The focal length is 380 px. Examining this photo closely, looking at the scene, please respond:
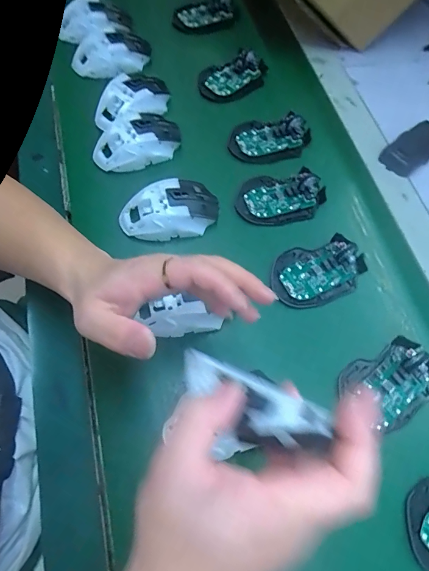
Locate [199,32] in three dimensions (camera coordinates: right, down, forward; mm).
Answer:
(-24, -408, 610)

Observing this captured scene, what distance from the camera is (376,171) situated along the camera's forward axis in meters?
0.536

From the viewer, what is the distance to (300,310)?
0.435 m

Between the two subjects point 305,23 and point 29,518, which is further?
point 305,23

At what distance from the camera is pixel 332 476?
0.577 ft

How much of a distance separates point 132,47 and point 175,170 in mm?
218

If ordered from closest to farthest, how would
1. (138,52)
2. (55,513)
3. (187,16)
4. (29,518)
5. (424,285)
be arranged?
1. (55,513)
2. (29,518)
3. (424,285)
4. (138,52)
5. (187,16)

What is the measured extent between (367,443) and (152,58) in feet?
2.009

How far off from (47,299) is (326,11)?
577 millimetres

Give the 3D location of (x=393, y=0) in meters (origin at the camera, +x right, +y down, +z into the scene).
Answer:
(0.226, -0.360, 0.477)

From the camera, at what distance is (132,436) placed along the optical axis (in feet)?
1.186

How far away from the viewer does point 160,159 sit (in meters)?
0.499

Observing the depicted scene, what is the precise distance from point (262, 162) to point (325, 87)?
8.20 inches

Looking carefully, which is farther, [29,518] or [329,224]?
[329,224]

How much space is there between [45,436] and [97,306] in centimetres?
17.1

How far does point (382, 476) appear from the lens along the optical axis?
36.6 cm

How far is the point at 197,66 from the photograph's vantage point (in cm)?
58.9

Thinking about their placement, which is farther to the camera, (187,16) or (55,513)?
(187,16)

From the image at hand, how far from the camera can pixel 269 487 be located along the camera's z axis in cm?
18.0

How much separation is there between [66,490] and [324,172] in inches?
18.62

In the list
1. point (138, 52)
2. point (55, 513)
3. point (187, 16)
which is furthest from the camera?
point (187, 16)

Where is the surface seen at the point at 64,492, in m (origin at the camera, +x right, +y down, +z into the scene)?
(-0.136, 0.188, 0.343)

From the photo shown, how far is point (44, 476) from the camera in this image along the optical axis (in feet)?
1.146
